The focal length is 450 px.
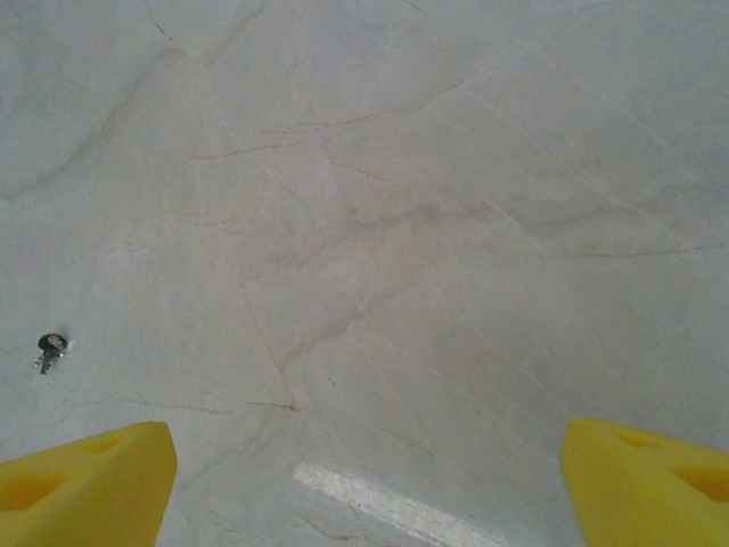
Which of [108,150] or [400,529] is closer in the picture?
[400,529]

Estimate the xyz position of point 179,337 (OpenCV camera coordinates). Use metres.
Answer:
(-0.089, 0.031, 0.220)

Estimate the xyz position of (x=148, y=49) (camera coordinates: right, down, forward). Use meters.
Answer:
(-0.110, -0.118, 0.233)

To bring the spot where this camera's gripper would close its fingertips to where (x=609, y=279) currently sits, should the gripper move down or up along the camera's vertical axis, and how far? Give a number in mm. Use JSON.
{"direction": "up", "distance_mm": 34}

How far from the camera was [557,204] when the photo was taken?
5.47 inches

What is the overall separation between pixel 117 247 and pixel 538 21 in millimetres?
226

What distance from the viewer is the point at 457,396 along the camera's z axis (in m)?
0.154

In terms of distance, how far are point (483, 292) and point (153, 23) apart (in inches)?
8.58

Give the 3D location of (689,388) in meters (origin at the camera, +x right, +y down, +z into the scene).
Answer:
(0.092, 0.031, 0.123)

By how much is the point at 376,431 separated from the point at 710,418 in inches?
4.06

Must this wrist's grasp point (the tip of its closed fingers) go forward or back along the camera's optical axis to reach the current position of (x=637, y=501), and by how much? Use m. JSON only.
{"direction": "back", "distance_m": 0.023}

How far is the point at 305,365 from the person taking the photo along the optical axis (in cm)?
18.4

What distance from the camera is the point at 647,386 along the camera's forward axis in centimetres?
12.8

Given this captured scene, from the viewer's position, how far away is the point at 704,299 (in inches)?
4.78

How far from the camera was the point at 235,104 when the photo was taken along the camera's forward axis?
0.203 meters

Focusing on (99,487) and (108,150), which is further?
(108,150)

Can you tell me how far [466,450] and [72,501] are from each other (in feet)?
0.398

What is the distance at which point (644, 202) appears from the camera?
128mm

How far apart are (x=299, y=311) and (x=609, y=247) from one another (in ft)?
0.379

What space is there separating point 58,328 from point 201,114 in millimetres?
165

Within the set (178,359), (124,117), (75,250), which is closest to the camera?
(178,359)

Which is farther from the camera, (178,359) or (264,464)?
(178,359)

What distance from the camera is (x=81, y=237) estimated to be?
26.1cm

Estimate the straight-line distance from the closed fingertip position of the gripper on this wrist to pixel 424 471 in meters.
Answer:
0.078

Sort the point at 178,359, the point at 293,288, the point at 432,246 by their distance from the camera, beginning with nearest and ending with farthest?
the point at 432,246
the point at 293,288
the point at 178,359

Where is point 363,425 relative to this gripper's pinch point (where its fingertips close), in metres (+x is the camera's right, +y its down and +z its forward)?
(0.000, 0.023, 0.079)

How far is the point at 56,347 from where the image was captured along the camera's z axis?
0.266 metres
